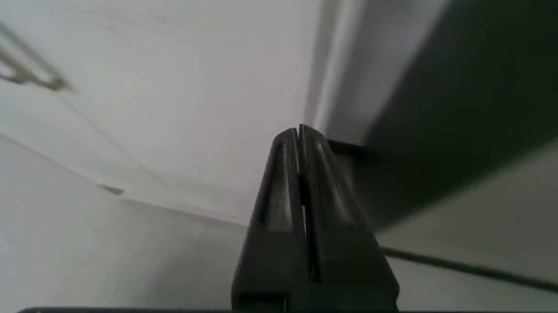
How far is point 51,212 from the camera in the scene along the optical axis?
0.962 meters

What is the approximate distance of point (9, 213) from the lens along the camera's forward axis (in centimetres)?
94.4

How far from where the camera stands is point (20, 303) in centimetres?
88.7

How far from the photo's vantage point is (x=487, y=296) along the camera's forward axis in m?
0.848

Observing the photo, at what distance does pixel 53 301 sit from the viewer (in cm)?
89.9

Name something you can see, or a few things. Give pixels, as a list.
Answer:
- black furniture [471, 91]
- white cabinet [168, 99]
